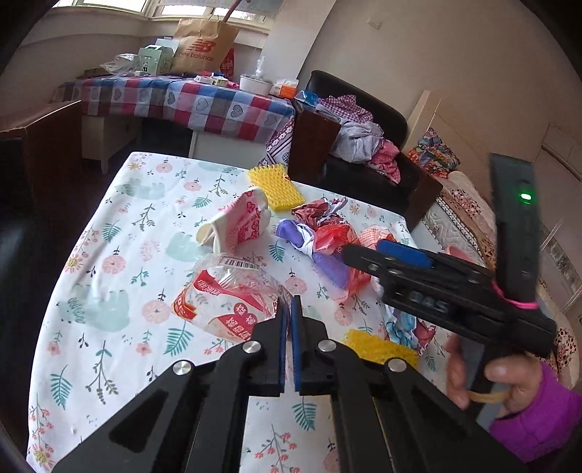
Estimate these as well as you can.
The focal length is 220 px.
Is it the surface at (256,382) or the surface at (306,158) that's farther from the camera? The surface at (306,158).
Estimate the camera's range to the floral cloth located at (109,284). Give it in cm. 14.0 cm.
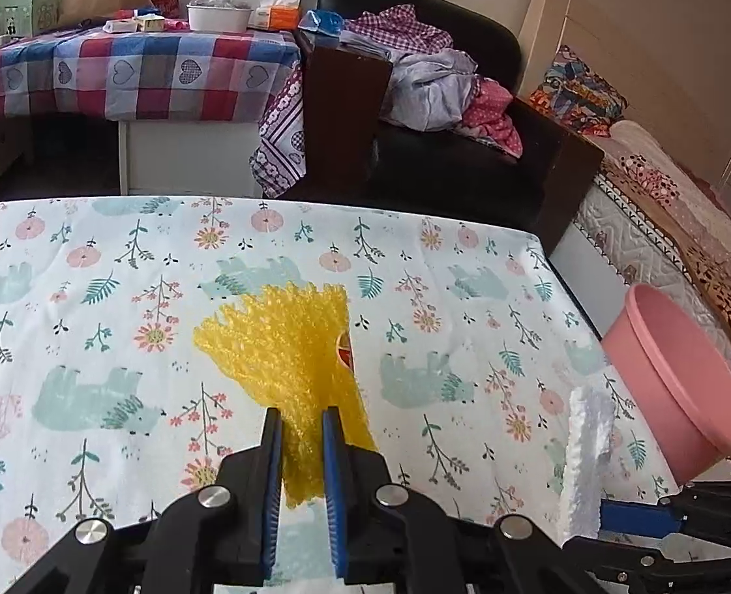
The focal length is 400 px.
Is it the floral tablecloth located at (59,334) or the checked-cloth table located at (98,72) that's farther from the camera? The checked-cloth table.
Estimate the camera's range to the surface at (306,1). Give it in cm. 111.9 cm.
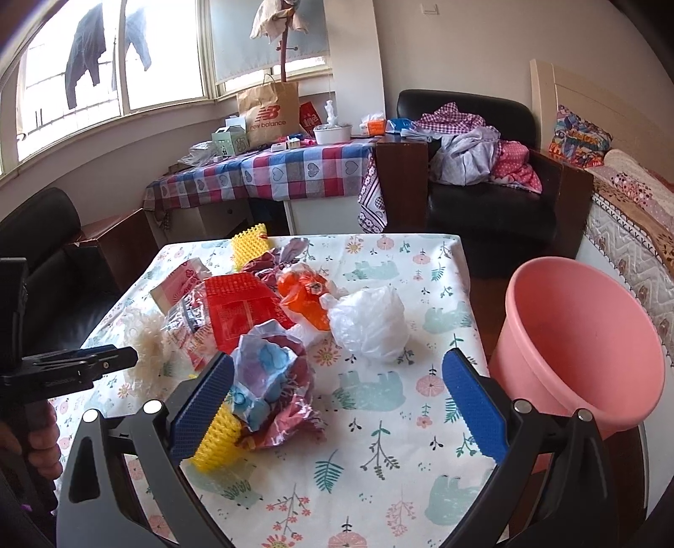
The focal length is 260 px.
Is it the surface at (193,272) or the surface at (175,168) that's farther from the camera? The surface at (175,168).
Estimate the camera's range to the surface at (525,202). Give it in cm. 79.1 cm.
